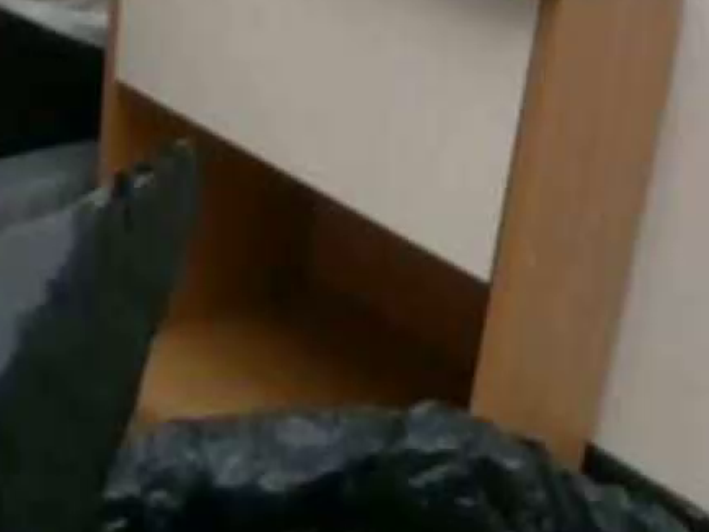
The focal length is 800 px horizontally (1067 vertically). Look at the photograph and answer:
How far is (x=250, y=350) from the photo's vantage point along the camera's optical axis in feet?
2.777

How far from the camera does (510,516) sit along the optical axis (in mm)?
196

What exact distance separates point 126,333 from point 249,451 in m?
0.116

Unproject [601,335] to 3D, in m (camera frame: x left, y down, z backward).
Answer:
(-0.242, 0.051, -0.758)

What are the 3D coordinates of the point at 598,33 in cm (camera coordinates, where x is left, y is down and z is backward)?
(-17.3, -12.4, -54.0)

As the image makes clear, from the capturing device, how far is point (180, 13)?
0.639 meters

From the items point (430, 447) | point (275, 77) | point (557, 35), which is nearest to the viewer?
point (430, 447)

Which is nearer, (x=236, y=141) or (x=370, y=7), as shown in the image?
(x=370, y=7)

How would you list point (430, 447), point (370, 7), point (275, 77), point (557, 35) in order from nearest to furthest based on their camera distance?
point (430, 447) < point (557, 35) < point (370, 7) < point (275, 77)

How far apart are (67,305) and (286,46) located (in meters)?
0.506

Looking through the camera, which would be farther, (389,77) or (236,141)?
(236,141)

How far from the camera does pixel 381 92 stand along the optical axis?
1.776 feet

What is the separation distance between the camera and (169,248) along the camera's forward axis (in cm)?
11.7

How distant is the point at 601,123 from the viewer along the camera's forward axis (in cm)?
59.7

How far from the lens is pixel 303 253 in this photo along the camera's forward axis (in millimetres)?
965

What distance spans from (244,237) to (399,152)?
368 millimetres

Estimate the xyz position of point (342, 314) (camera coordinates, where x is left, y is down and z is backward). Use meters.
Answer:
(0.011, 0.039, -0.919)

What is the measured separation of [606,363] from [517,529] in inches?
25.73

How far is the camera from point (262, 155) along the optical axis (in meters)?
0.619

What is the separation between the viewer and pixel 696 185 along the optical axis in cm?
74.3

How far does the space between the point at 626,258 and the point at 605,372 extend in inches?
3.86

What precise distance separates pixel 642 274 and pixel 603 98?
0.249 m

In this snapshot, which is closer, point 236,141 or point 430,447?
point 430,447
